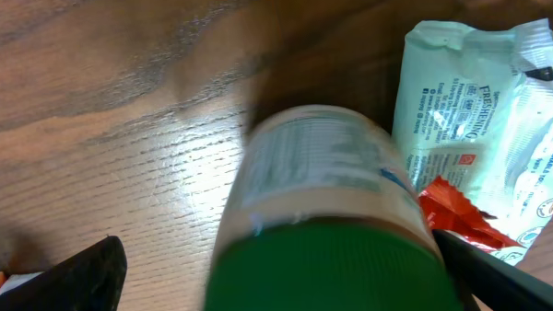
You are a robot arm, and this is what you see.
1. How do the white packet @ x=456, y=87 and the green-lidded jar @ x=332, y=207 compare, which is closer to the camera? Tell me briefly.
The green-lidded jar is closest.
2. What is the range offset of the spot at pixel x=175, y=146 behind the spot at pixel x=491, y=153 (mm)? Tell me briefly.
Roughly 20 millimeters.
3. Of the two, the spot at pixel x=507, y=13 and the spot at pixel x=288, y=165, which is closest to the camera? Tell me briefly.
The spot at pixel x=288, y=165.
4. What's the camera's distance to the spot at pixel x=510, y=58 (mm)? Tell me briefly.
The depth is 101 millimeters.
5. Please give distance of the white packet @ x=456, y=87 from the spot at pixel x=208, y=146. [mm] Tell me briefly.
Estimated: 99 millimeters.
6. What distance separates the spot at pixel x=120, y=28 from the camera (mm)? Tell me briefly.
Maybe 108 millimeters.
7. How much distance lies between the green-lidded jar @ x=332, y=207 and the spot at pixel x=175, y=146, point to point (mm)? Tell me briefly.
Around 86 millimeters.
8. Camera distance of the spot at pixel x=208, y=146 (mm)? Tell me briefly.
It's roughly 134 millimeters from the lens.
